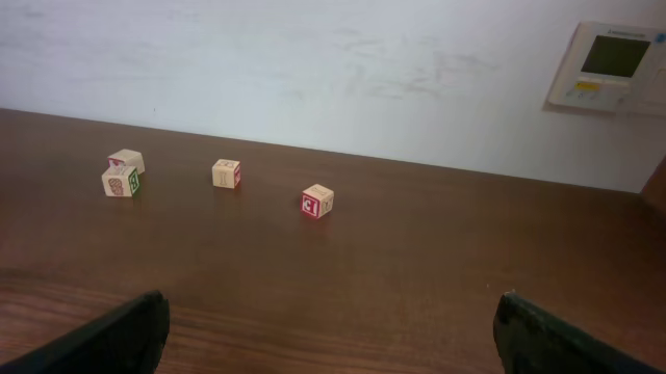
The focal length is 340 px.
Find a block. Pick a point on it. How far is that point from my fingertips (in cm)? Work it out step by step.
Where the fingertips would meet: at (329, 309), depth ≈ 9.5 cm
Block: at (121, 176), depth ≈ 41.6 cm
Ahead = object depth − fingertip depth = 41.6 − 9.5 = 32.1 cm
Right of the fingertips ≈ -25.9 cm
Down from the fingertips ≈ -4.7 cm
Total distance = √(ahead² + right² + down²) = √(32.1² + (-25.9)² + (-4.7)²) = 41.5 cm
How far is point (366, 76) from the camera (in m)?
0.57
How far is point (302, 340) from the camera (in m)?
0.28
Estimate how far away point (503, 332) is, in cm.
9.0
